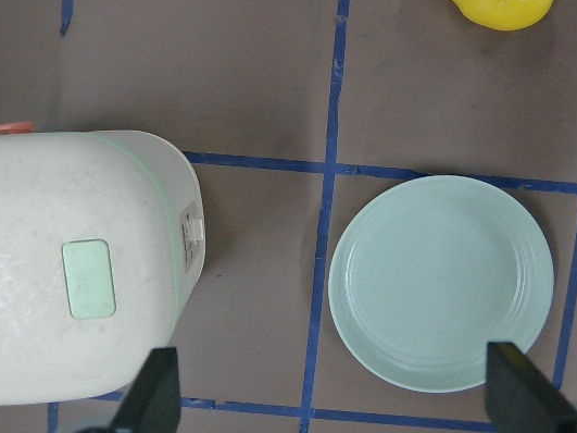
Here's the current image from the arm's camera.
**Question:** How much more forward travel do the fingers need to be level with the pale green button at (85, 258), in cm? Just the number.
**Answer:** 12.3

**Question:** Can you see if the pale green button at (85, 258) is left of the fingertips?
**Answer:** yep

